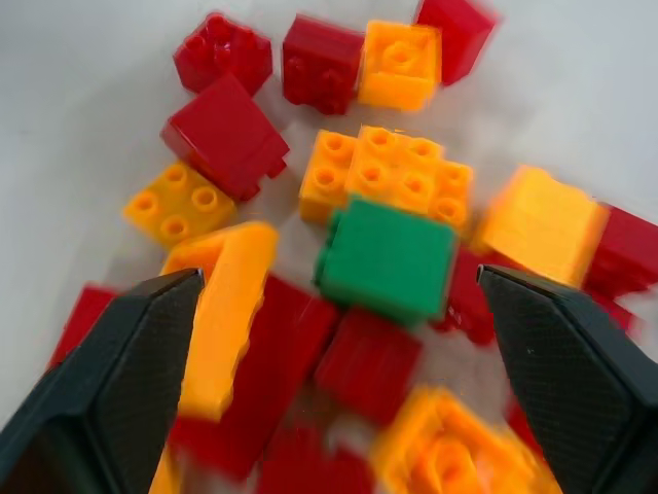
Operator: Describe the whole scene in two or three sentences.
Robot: Red and yellow-orange toy building bricks, along with a green one, are scattered over a pale surface. Two dark gripper fingers reach in from the lower left and lower right. The pieces nearest the camera look blurry.
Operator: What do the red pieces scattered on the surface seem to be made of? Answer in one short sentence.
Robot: They seem to be made of plastic.
Operator: Does the orange-yellow brick near x=387, y=180 appear closer to the camera than the green block near x=387, y=258 in this picture? (yes/no)
Robot: no
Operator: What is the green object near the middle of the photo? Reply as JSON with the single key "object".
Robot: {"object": "toy building brick"}
Operator: Give me the depth of pixel x=282, y=148.
Robot: about 16.5cm
